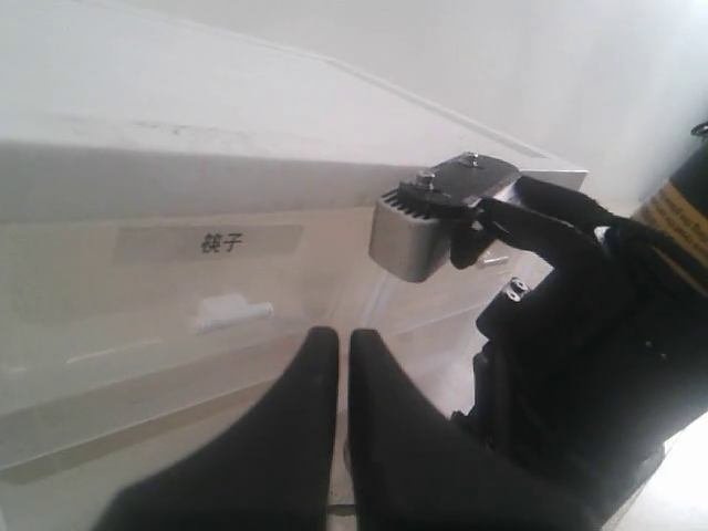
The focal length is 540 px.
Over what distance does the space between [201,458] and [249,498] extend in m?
0.012

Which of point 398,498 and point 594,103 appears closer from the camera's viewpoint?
point 398,498

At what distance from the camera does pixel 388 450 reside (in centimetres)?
7.1

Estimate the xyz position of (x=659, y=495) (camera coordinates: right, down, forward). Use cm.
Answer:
(24.4, 20.1, 43.5)

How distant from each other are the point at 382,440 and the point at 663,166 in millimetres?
1549

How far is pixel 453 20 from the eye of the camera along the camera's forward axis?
0.669m

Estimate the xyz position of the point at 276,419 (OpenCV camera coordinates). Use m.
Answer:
(-0.011, 0.025, 0.078)

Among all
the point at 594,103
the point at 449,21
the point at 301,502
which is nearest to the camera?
the point at 301,502

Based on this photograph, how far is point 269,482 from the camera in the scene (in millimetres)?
59

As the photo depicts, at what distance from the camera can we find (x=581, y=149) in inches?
42.03

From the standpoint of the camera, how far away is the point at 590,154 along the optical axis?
1.102m

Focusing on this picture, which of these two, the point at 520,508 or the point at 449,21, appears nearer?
the point at 520,508

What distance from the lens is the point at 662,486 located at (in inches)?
17.54

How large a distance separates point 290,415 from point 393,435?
0.015 m

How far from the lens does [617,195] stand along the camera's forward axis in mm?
1314

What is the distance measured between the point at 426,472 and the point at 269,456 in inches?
0.74

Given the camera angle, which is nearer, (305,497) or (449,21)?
(305,497)

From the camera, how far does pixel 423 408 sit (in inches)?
3.30

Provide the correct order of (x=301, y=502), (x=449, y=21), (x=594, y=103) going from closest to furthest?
(x=301, y=502), (x=449, y=21), (x=594, y=103)

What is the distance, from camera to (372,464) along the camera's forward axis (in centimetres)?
6.4

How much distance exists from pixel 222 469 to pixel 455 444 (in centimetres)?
3.0

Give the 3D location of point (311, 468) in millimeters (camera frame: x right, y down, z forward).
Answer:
(-5, 26, 62)

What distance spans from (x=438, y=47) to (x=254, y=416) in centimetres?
66.7
